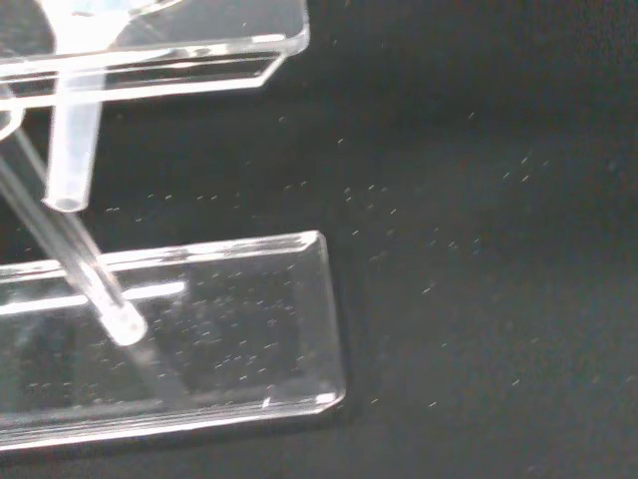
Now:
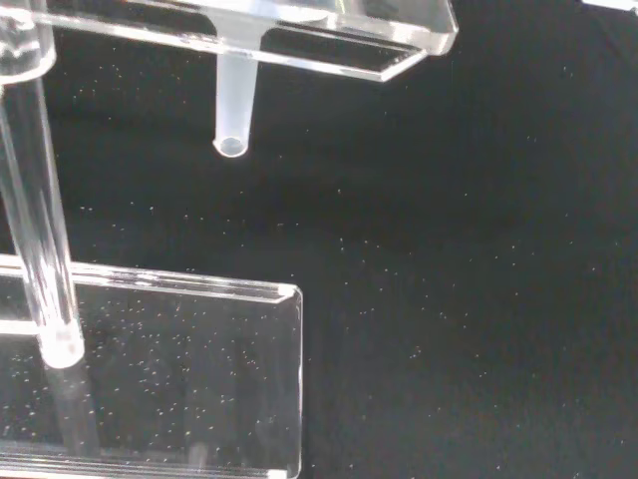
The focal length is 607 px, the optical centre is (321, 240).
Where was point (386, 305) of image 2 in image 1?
[403, 236]
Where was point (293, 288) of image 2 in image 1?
[315, 234]
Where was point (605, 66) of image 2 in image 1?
out of view
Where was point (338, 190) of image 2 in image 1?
[349, 128]
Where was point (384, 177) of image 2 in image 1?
[395, 104]
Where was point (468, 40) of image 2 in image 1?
out of view
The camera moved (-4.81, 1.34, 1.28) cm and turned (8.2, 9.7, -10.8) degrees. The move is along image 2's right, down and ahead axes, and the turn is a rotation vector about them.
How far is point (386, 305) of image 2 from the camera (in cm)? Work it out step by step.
Match in image 1: (403, 236)
Lens distortion: small
Corrected for the turn = (403, 236) rotated by (-8.2, -9.7, 10.8) degrees = (292, 329)
Disparity in x = 292 - 386 = -94 px
Pixels from centre = 292 - 321 = -29 px
Depth = (focal length * move right - pixels from centre * move ahead) / disparity = (607 * (-4.81) - (-29) * 1.28) / (-94) = (-2919.67 - (-37.12)) / (-94) = -2882.55 / (-94) = 30.7 cm
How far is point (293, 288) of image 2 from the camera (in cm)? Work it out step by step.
Match in image 1: (315, 234)
Lens distortion: small
Corrected for the turn = (315, 234) rotated by (-8.2, -9.7, 10.8) degrees = (204, 311)
Disparity in x = 204 - 293 = -89 px
Pixels from centre = 204 - 321 = -117 px
Depth = (focal length * move right - pixels from centre * move ahead) / disparity = (607 * (-4.81) - (-117) * 1.28) / (-89) = (-2919.67 - (-149.76)) / (-89) = -2769.91 / (-89) = 31.1 cm
